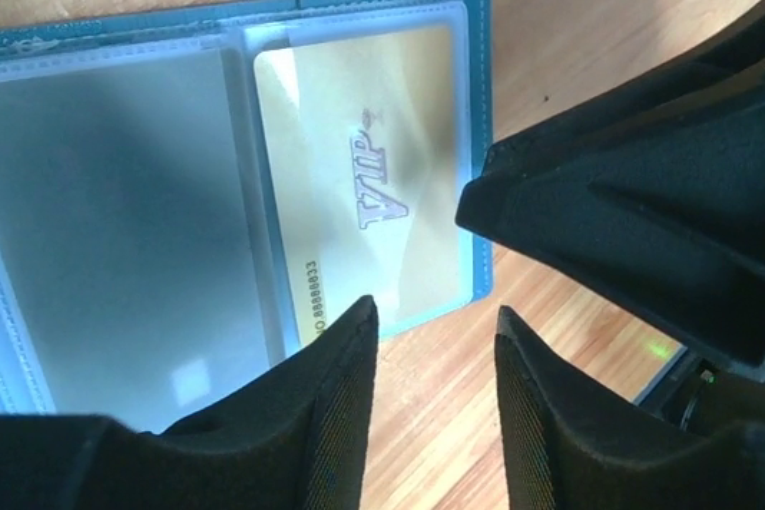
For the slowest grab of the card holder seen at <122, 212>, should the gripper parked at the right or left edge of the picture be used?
right
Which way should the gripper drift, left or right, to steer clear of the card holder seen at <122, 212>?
right
